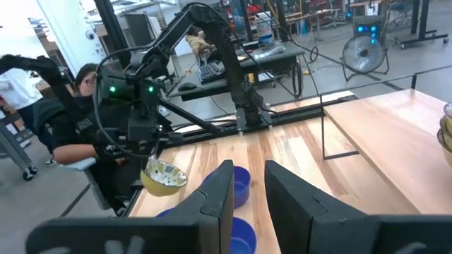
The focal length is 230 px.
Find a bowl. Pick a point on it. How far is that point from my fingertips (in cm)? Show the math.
Where the fingertips would meet: pixel (248, 167), depth ≈ 10.9 cm
Bowl: pixel (164, 178), depth ≈ 56.6 cm
Forward = object depth − fingertip depth = 56.6 − 10.9 = 45.7 cm
Right of the fingertips ≈ -16.5 cm
Down from the fingertips ≈ 10.4 cm
Straight-line distance = √(forward² + right² + down²) = √(45.7² + (-16.5)² + 10.4²) = 49.7 cm
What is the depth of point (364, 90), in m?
2.92
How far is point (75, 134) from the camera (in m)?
0.92
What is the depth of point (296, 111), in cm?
84.1
